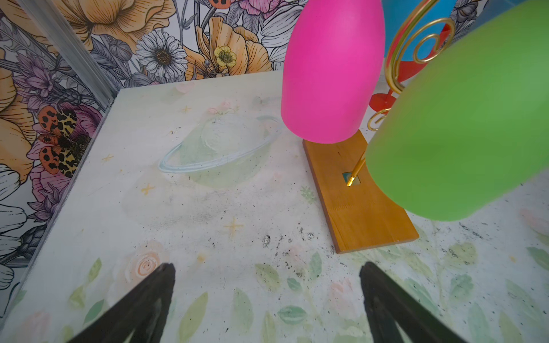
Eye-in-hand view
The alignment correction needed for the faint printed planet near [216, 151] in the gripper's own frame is 10.3 cm to the left and 7.3 cm down.
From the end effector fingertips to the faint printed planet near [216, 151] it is 34.4 cm.
